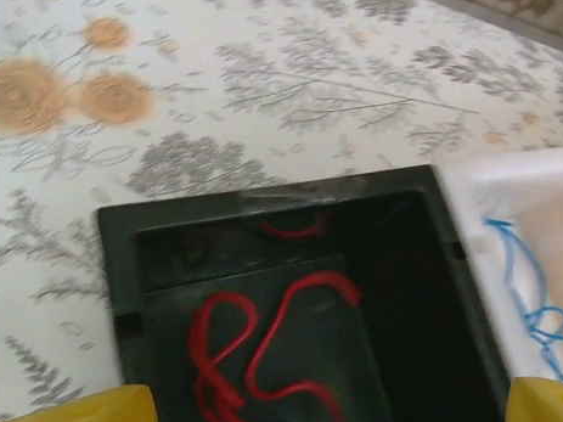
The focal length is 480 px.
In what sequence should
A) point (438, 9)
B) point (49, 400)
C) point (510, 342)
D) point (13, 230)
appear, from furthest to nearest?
point (438, 9) > point (13, 230) > point (49, 400) > point (510, 342)

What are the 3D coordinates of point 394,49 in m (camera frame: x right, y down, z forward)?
(0.074, -0.104, 0.305)

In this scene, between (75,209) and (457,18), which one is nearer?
(75,209)

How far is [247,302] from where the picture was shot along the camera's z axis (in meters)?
0.21

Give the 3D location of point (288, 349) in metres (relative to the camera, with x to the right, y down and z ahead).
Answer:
(0.004, 0.063, 0.211)

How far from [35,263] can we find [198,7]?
0.534 ft

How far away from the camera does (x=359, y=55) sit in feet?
0.97

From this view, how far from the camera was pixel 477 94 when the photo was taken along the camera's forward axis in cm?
31.2

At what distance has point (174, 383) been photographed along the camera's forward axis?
0.19 m

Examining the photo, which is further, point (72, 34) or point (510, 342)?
point (72, 34)

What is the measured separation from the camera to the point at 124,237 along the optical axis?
135mm

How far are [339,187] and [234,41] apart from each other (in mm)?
148

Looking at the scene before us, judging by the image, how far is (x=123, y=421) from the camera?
0.273ft

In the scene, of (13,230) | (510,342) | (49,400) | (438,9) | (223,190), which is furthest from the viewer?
(438,9)

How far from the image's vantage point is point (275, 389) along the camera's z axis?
203 mm

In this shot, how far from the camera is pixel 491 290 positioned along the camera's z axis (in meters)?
0.16

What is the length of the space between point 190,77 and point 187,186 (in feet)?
0.21

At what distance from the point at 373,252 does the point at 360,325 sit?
0.04 m

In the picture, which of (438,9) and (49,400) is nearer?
(49,400)

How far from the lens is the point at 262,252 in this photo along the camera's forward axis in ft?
0.63

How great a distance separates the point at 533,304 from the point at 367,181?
0.523 ft

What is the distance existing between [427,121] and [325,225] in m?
0.15

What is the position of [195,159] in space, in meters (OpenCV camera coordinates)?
(-0.042, -0.025, 0.238)
